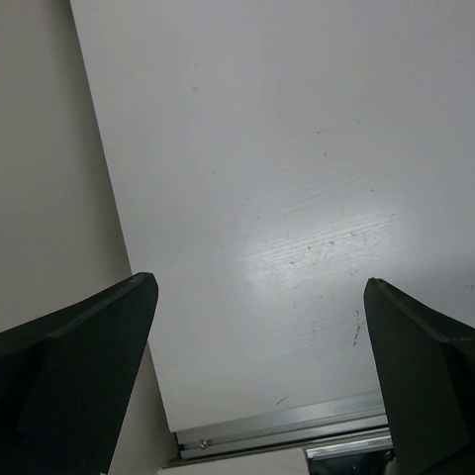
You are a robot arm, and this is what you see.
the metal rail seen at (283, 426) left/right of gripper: right
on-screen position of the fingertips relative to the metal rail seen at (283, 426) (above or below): above
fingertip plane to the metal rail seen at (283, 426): 37 mm
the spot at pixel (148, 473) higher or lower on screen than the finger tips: lower
